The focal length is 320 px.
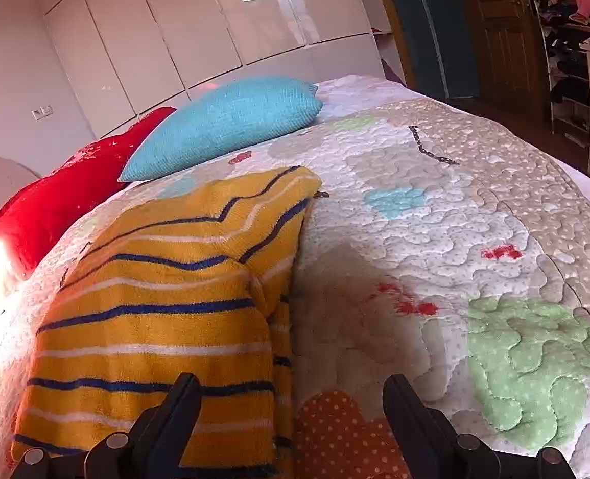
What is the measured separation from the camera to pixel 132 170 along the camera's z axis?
1.928 ft

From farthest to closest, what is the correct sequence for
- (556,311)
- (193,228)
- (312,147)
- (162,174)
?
(162,174), (312,147), (193,228), (556,311)

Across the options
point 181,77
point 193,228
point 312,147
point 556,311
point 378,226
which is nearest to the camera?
point 556,311

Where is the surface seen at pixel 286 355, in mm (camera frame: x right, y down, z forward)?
(-4, 58, 151)

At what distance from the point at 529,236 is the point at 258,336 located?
0.19m

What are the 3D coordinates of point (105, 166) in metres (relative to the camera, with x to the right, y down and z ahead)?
(-0.547, -0.237, 0.790)

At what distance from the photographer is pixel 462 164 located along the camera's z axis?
10.73 inches

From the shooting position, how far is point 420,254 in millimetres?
195

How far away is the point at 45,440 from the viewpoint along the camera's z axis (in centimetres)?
11.2

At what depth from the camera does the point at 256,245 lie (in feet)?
0.61

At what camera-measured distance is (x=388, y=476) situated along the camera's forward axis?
0.308 feet

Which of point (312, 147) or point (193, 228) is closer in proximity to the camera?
point (193, 228)

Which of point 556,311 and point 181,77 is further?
point 181,77

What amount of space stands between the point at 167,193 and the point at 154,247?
13.76 inches

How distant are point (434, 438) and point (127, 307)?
15.9 centimetres

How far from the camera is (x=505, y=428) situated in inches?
3.48

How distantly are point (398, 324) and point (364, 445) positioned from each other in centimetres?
6.1

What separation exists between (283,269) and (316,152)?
0.871ft

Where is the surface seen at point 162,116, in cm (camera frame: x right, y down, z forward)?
(-53.3, -52.8, 114.8)

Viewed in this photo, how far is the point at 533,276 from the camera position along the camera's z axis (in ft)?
0.48

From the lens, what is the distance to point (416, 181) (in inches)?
10.78

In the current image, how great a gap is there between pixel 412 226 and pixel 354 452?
0.525ft

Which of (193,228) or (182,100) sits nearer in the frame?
(193,228)
